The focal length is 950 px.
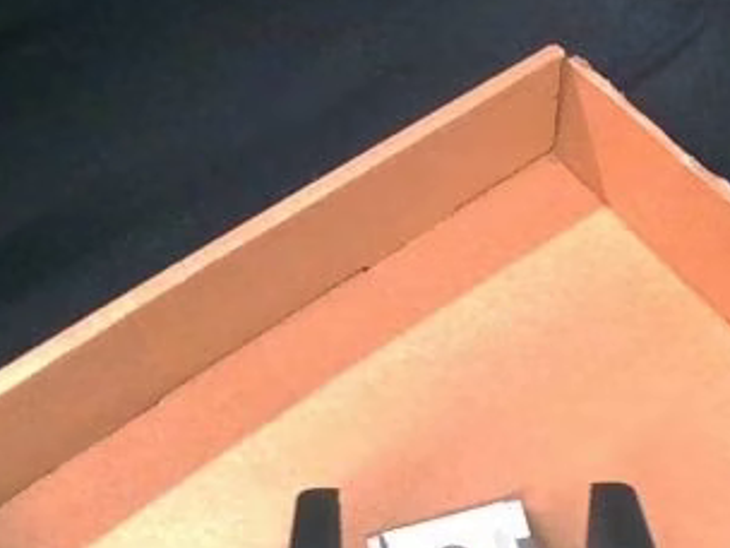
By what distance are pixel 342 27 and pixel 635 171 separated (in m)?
0.114

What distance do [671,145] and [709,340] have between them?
0.171 feet

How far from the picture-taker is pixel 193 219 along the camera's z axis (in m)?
0.273

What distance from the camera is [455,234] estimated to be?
262 mm

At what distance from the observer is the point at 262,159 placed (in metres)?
0.282

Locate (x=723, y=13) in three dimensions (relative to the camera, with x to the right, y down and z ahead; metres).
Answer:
(0.117, -0.084, 0.297)

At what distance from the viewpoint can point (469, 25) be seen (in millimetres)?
303

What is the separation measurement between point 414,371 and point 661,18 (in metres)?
0.147

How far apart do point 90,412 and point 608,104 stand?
149 millimetres

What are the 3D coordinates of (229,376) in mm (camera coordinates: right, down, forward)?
(-34, 26, 245)

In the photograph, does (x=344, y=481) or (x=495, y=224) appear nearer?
(x=344, y=481)

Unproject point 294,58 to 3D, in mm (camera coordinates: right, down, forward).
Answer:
(-23, -69, 301)

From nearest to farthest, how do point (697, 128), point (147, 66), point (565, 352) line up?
1. point (565, 352)
2. point (697, 128)
3. point (147, 66)

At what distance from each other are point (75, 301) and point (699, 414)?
166mm

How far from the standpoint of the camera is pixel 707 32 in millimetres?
294

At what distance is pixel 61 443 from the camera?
229mm

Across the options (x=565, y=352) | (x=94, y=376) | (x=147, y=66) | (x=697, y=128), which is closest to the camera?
(x=94, y=376)

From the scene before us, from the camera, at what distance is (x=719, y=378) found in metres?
0.238

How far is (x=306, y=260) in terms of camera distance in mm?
239

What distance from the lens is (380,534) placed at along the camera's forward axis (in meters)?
0.218

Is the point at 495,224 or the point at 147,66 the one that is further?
the point at 147,66

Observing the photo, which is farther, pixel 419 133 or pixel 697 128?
pixel 697 128

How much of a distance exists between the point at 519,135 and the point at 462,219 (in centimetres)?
2.8
